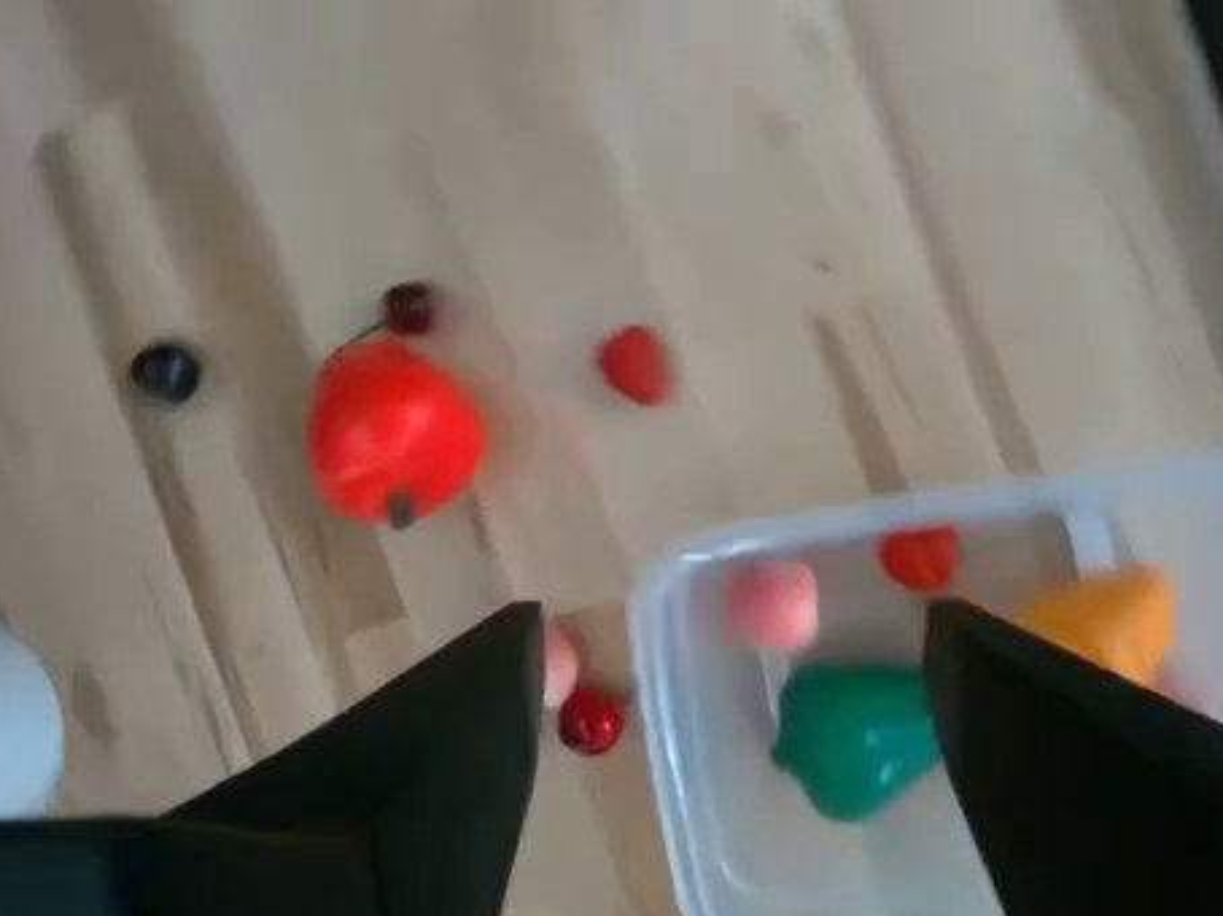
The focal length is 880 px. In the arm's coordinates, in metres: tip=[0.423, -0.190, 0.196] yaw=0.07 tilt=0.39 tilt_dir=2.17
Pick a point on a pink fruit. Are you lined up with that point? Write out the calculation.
Pink fruit: at (774, 594)
Where the gripper would land: (811, 527)
Error right in the picture ≈ -0.010 m
Error up in the picture ≈ -0.019 m
Picture right, in the arm's axes = (cos(yaw), sin(yaw)) = (cos(0.07), sin(0.07)) = (0.998, 0.070)
Picture up, in the arm's axes = (-sin(yaw), cos(yaw)) = (-0.070, 0.998)
Move = error right * picture right + error up * picture up = -0.010 * (0.998, 0.070) + (-0.019) * (-0.070, 0.998) = (-0.009, -0.020) m
Goal = tip + move = (0.423, -0.190) + (-0.009, -0.020) = (0.414, -0.210) m
Length of the move = sqrt((-0.009)^2 + (-0.020)^2) = 0.022 m
Lined up (within 0.02 m)? 0.022 >= 0.02, so no
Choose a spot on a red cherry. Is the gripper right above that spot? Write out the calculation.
Red cherry: at (588, 715)
Where the gripper would land: (811, 527)
Error right in the picture ≈ -0.076 m
Error up in the picture ≈ -0.066 m
Picture right, in the arm's axes = (cos(yaw), sin(yaw)) = (cos(0.07), sin(0.07)) = (0.998, 0.070)
Picture up, in the arm's axes = (-sin(yaw), cos(yaw)) = (-0.070, 0.998)
Move = error right * picture right + error up * picture up = -0.076 * (0.998, 0.070) + (-0.066) * (-0.070, 0.998) = (-0.071, -0.071) m
Goal = tip + move = (0.423, -0.190) + (-0.071, -0.071) = (0.352, -0.261) m
Length of the move = sqrt((-0.071)^2 + (-0.071)^2) = 0.100 m
Lined up (within 0.02 m)? 0.100 >= 0.02, so no
